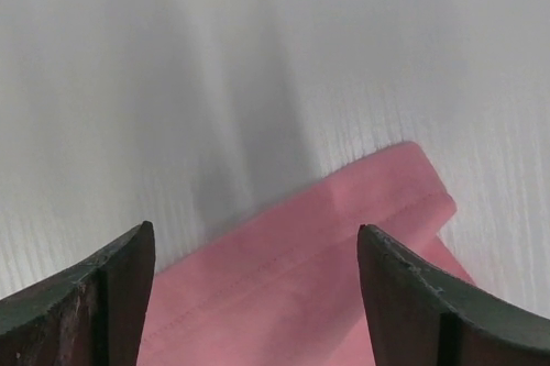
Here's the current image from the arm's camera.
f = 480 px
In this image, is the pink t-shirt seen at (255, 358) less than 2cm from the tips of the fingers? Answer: no
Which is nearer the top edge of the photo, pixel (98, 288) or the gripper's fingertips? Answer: the gripper's fingertips
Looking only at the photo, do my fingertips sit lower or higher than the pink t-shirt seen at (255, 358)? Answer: higher
